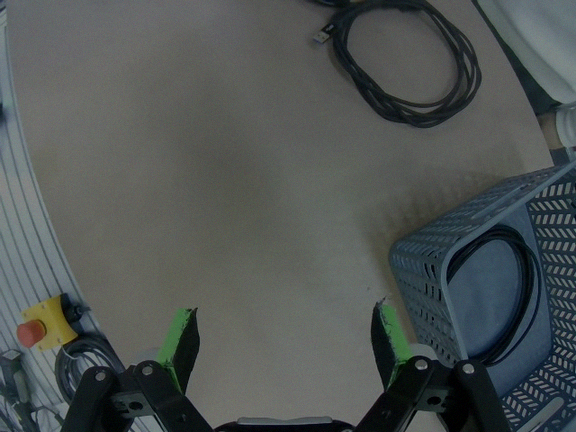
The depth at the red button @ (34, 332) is 352mm.
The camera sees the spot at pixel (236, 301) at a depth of 312mm.
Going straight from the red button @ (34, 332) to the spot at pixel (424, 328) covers 506mm.
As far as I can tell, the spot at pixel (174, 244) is 306mm from the camera.
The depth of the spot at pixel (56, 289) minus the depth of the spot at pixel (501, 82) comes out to 108mm.
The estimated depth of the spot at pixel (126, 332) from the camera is 305mm.
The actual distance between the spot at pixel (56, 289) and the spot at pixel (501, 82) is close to 726mm.
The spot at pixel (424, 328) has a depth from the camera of 281mm.
